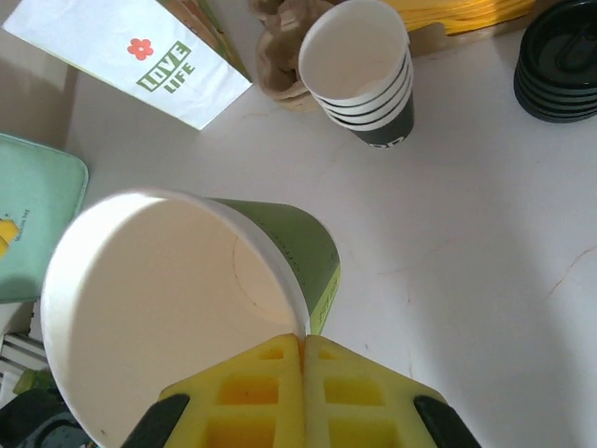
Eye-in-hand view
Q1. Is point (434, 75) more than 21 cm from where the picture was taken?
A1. yes

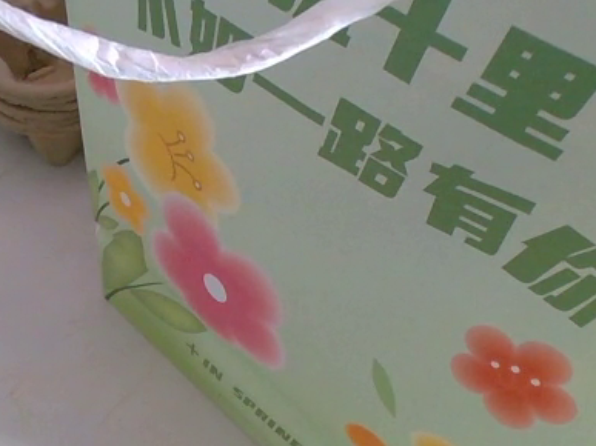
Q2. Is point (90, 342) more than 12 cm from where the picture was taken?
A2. yes

